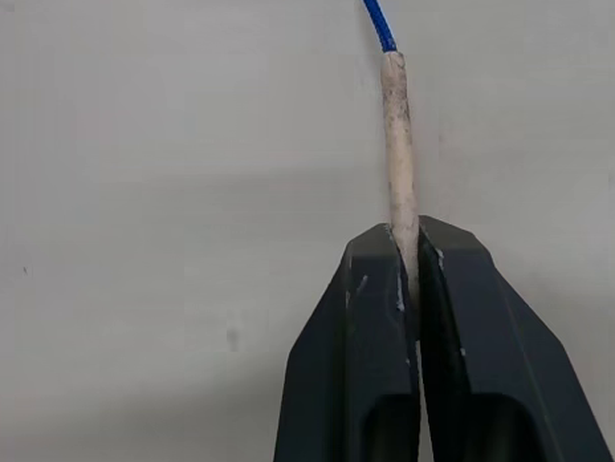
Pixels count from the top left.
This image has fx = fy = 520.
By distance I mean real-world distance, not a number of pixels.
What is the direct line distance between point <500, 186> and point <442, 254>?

about 3.5 centimeters

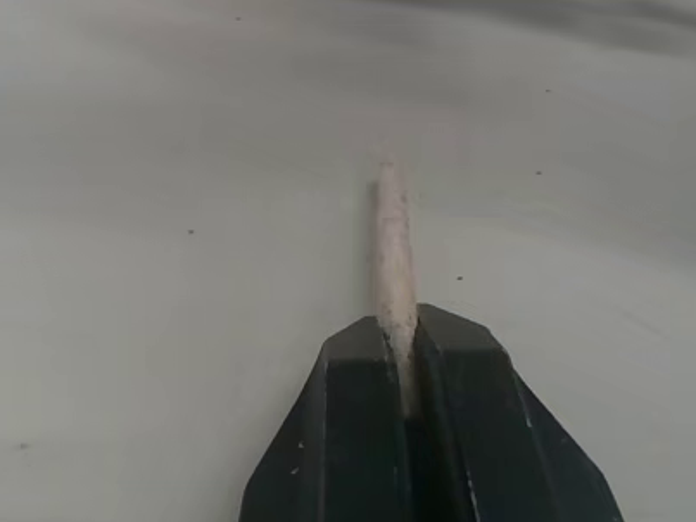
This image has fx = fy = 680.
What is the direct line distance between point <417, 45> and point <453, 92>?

about 1.7 centimeters

